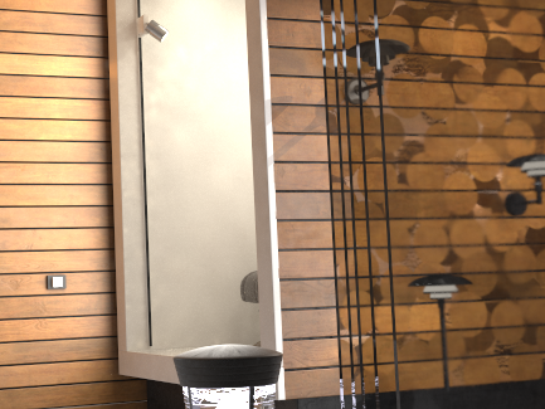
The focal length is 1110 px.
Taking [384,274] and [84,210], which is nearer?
[384,274]

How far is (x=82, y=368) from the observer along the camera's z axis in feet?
22.0

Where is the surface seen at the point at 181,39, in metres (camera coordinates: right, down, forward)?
(-0.57, -1.04, 7.00)

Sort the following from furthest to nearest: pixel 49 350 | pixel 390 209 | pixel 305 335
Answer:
pixel 49 350 → pixel 305 335 → pixel 390 209

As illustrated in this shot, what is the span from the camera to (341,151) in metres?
2.59

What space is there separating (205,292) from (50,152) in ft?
4.23

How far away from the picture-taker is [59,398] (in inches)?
261

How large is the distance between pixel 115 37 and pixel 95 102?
1.40 ft

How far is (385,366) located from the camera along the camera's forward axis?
2.49 metres

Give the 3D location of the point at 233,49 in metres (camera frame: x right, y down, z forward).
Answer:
(-0.25, -1.00, 7.17)

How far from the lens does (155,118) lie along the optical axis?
6867 mm

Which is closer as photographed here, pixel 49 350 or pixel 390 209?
pixel 390 209

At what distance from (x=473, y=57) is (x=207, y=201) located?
451cm

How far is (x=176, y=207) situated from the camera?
6.89 metres

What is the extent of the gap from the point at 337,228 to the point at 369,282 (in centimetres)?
16

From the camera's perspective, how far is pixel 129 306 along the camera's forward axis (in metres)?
6.69

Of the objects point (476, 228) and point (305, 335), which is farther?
point (305, 335)

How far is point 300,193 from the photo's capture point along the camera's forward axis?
5.15 meters

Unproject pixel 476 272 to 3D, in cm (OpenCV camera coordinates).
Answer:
(45, 15, 253)

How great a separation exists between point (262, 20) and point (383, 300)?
2854 millimetres

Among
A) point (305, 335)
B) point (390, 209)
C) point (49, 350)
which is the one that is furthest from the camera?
point (49, 350)

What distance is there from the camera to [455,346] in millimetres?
2481

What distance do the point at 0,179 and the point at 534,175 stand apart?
14.8 ft
